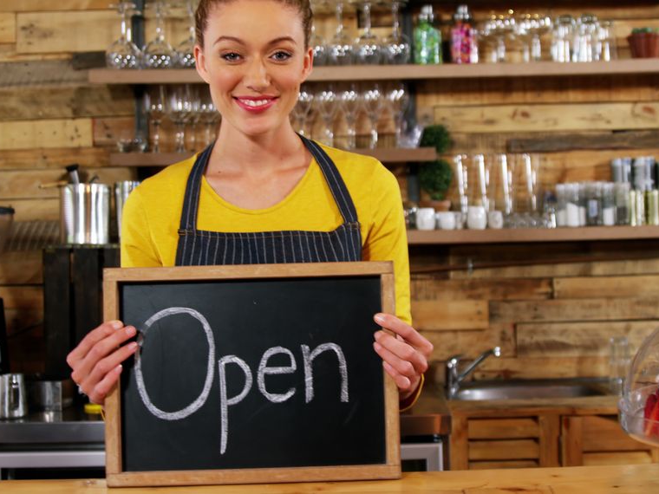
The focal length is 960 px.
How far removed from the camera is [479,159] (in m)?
3.55

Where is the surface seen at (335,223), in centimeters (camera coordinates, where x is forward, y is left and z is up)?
(175, -1, 4)

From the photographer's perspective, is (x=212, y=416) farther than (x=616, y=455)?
No

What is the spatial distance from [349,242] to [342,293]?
0.35 meters

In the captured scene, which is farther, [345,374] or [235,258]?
[235,258]

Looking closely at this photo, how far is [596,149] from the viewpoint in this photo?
3.67 m

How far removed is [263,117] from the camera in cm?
162

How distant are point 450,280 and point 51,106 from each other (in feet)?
5.45

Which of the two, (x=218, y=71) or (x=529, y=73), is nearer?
(x=218, y=71)

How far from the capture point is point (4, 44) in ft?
12.2

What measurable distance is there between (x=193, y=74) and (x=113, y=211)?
56 centimetres

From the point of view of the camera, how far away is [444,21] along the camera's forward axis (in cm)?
366

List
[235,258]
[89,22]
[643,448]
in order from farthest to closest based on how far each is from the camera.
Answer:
[89,22], [643,448], [235,258]

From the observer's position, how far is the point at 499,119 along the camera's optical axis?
366 cm

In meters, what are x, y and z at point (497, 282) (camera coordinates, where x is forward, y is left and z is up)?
(3.66, -0.64, -0.14)

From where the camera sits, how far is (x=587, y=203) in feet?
11.4

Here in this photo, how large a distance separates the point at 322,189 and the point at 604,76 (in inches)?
88.6

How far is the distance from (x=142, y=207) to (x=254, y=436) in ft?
1.79

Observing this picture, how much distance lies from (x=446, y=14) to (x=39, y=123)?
161 centimetres

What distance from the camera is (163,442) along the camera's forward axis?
4.46 feet

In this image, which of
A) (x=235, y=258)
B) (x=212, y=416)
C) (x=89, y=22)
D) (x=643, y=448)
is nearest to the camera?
(x=212, y=416)

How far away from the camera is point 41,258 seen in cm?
364

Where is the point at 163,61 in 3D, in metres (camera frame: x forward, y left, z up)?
(3.42, 0.59, 0.66)
